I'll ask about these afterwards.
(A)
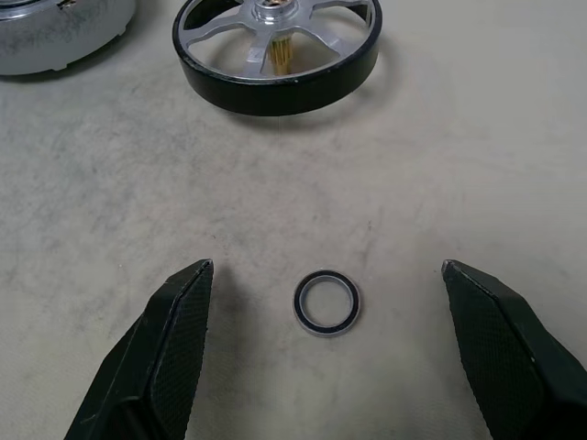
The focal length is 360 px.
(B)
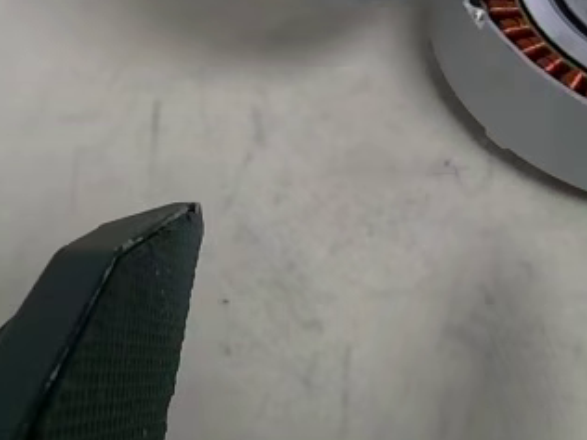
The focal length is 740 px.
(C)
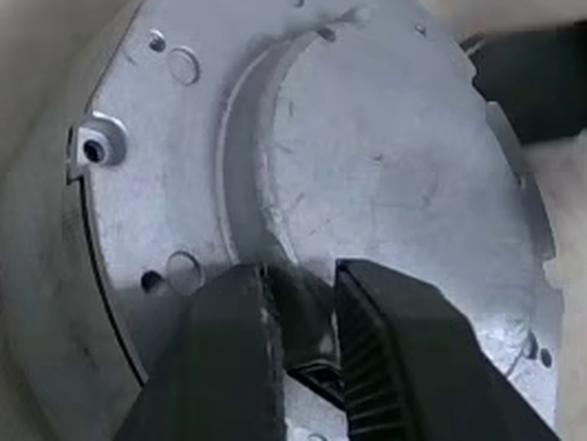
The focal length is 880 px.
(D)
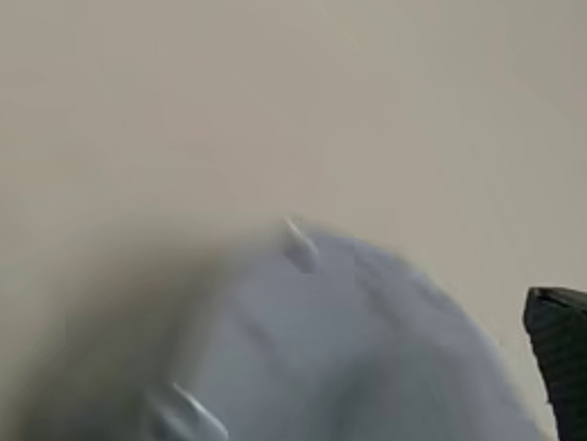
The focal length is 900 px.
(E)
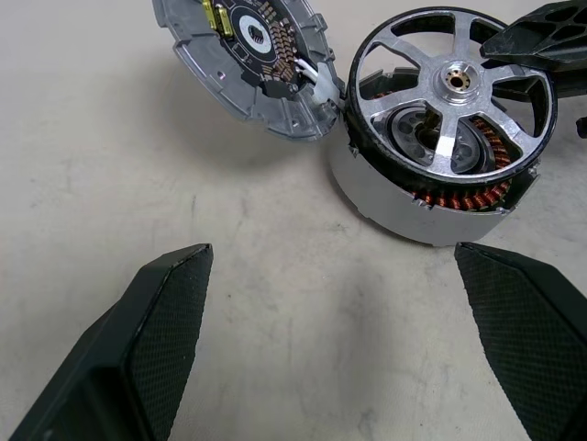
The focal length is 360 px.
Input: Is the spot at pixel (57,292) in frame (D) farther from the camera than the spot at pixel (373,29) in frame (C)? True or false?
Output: false
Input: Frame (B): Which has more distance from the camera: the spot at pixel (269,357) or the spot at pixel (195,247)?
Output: the spot at pixel (269,357)
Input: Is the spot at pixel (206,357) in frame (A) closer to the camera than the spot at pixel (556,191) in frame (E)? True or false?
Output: true
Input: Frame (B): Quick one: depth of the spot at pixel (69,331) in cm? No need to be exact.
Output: around 7 cm
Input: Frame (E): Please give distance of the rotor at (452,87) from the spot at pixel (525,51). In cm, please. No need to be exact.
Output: around 3 cm
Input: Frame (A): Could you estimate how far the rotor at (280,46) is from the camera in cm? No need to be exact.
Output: around 14 cm
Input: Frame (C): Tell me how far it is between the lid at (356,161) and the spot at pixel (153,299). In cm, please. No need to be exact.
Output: around 4 cm
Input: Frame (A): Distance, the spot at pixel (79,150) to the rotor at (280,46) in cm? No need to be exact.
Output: around 9 cm
